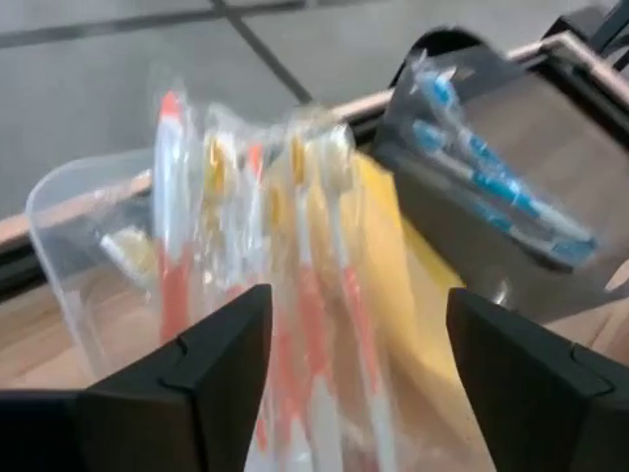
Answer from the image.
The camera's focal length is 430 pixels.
(1) If the gripper moves 20 centimetres in the direction it points, is it still short of the dark bin at 556,172, or not?
Solution: Yep.
(2) Need to know: does aligning with the dark bin at 556,172 require a leftward move of the jaws?
Solution: Nope.
